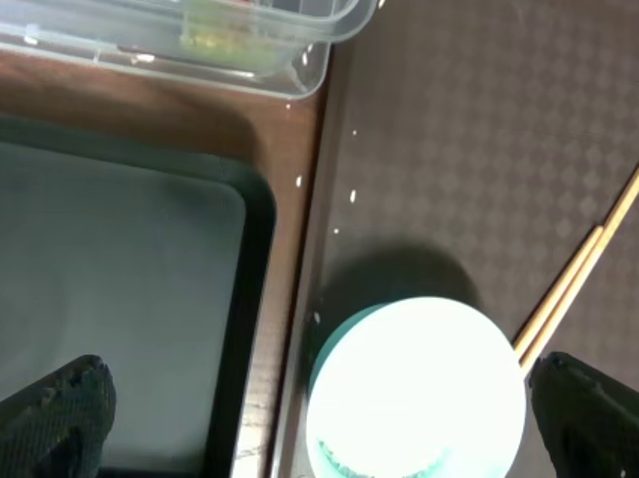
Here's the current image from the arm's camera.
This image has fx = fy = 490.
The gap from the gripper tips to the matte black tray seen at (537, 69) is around 29.4 cm.
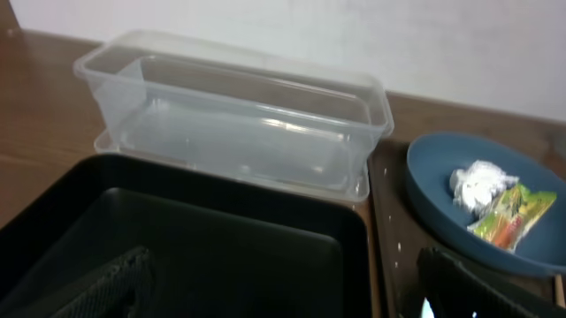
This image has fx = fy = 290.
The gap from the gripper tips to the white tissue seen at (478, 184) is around 33.2 cm.
